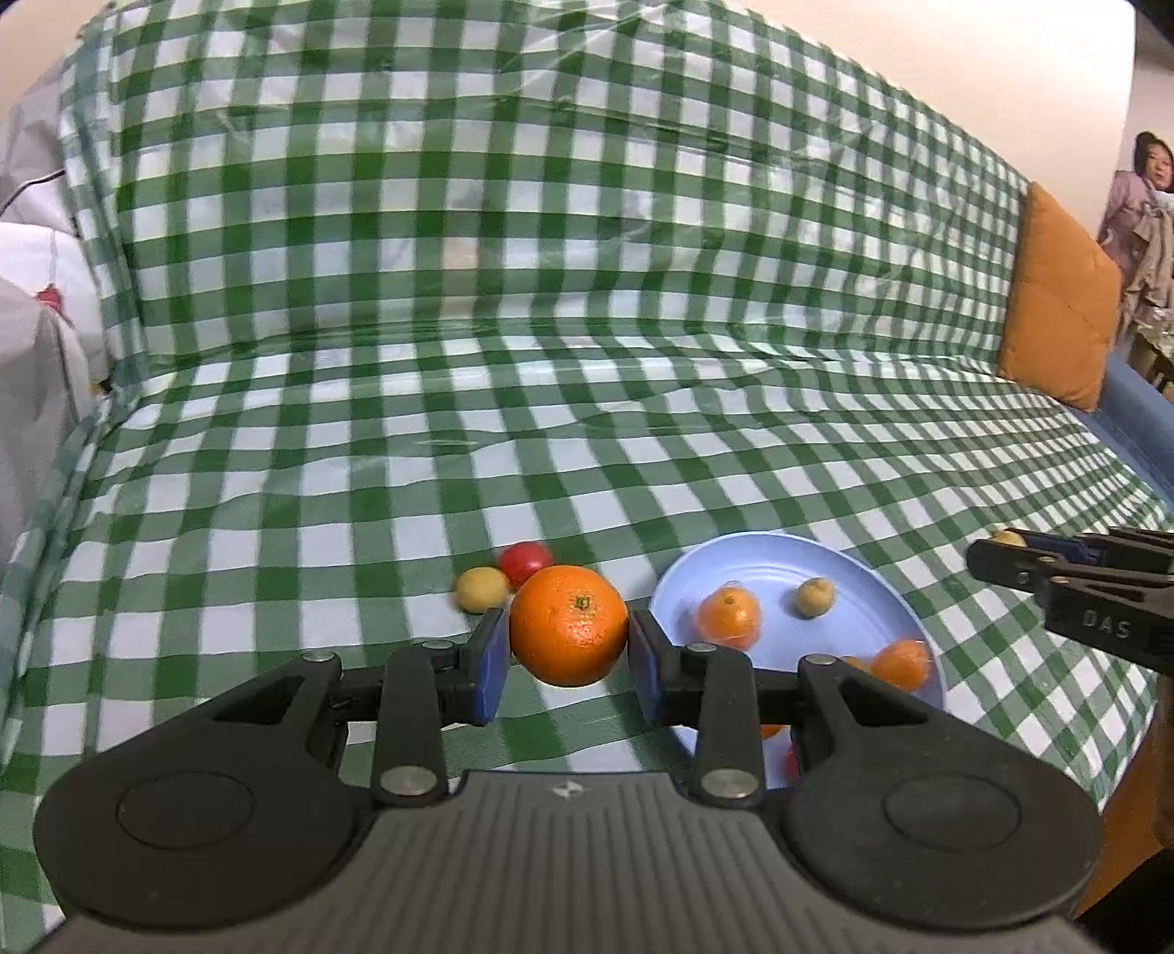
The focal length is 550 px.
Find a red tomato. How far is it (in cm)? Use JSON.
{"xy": [511, 561], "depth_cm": 31.9}
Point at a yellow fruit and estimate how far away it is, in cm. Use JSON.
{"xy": [483, 588], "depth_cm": 30.2}
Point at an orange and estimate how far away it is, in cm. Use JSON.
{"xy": [569, 617], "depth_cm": 14.4}
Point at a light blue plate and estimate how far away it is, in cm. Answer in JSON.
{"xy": [866, 617], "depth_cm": 33.2}
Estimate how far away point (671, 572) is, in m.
0.314
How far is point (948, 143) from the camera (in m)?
0.602
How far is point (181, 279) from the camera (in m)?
0.382
